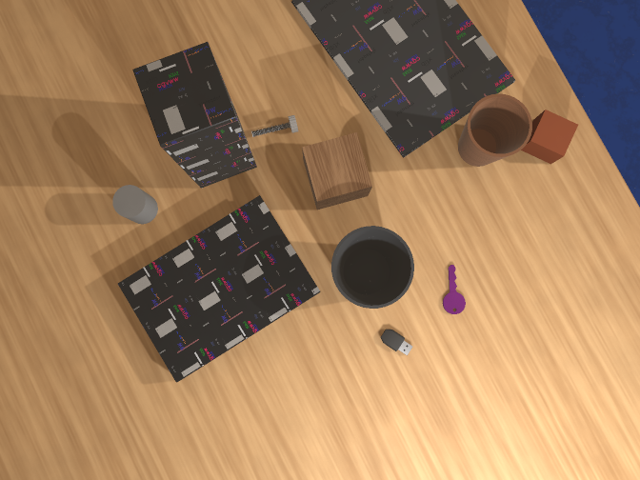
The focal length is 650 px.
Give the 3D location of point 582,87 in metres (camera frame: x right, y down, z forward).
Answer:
(0.592, -0.345, 1.473)

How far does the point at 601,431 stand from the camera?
0.710 metres

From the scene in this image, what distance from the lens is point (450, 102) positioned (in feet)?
2.420

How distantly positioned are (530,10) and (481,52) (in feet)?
2.830

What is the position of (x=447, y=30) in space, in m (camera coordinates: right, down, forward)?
(0.146, -0.240, 0.746)

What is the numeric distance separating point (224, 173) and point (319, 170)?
110mm

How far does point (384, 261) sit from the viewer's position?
723 millimetres

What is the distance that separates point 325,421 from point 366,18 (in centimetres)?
45.9

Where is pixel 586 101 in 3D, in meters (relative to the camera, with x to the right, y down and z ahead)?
(0.599, -0.312, 1.470)

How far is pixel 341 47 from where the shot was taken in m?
0.744

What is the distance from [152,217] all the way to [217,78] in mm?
234

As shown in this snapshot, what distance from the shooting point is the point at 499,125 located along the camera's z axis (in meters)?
0.712

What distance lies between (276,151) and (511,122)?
259 millimetres

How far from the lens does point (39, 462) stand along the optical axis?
70.2cm

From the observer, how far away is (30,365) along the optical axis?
2.339 feet

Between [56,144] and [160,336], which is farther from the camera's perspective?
[56,144]

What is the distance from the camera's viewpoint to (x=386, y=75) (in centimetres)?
74.0

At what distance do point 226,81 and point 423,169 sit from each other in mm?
249

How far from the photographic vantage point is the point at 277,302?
27.38 inches
